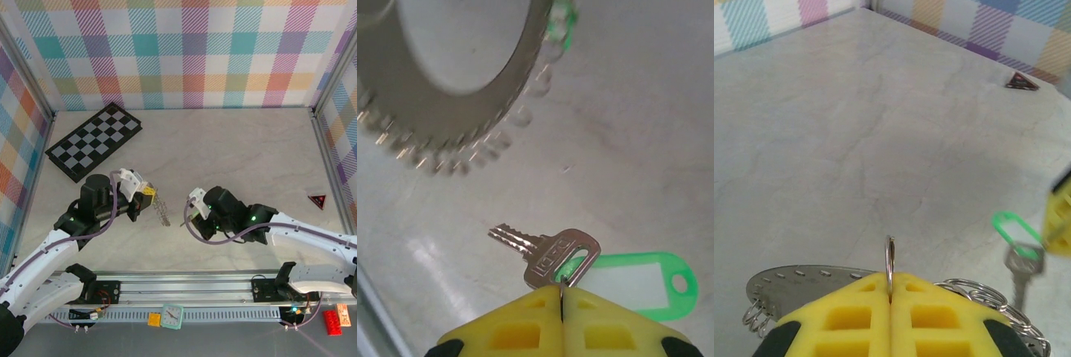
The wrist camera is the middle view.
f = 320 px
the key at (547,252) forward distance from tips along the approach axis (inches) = 0.7
